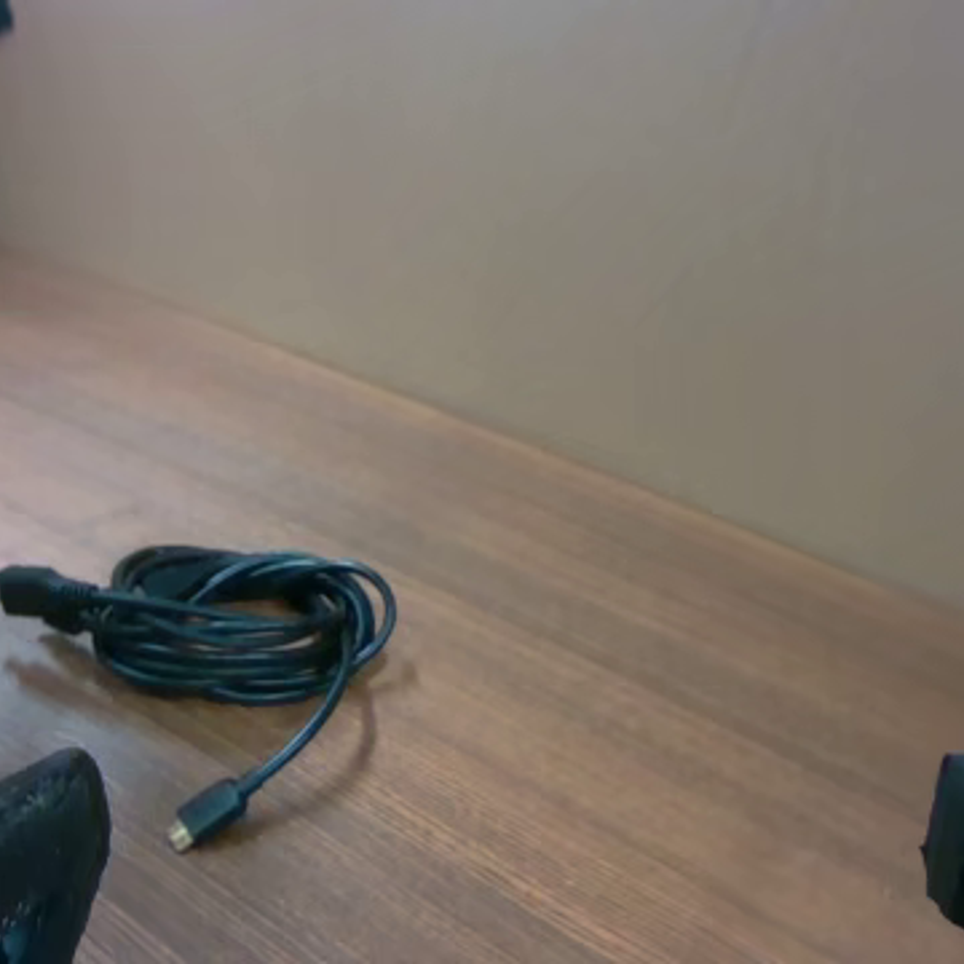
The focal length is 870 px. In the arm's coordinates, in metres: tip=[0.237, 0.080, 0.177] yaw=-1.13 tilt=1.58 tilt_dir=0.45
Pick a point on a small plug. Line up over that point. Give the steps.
Small plug: pixel (215, 807)
Where the gripper would land: below the picture
Error right in the picture ≈ -0.077 m
Error up in the picture ≈ 0.158 m
Picture right, in the arm's axes = (cos(yaw), sin(yaw)) = (cos(-1.13), sin(-1.13)) = (0.427, -0.904)
Picture up, in the arm's axes = (-sin(yaw), cos(yaw)) = (0.904, 0.427)
Move = error right * picture right + error up * picture up = -0.077 * (0.427, -0.904) + 0.158 * (0.904, 0.427) = (0.110, 0.137) m
Target = tip + move = (0.237, 0.080) + (0.110, 0.137) = (0.347, 0.217) m
Distance to move = sqrt(0.110^2 + 0.137^2) = 0.176 m
Lined up before moving (within 0.02 m)? 0.176 >= 0.02, so no
